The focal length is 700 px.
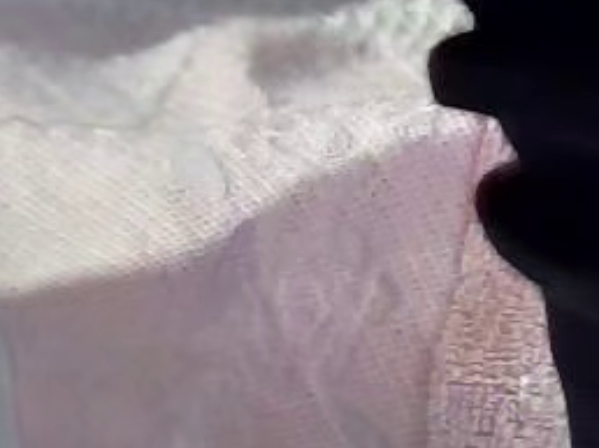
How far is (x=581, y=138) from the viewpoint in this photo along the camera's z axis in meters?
0.058

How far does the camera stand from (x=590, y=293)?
6.0 cm

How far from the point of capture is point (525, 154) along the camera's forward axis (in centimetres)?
6.6

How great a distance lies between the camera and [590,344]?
67 mm

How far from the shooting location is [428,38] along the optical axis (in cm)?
10.8

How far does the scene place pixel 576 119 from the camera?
0.058 m

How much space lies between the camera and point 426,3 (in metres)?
0.101

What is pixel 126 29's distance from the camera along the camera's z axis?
127 millimetres

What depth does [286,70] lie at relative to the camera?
12.8cm
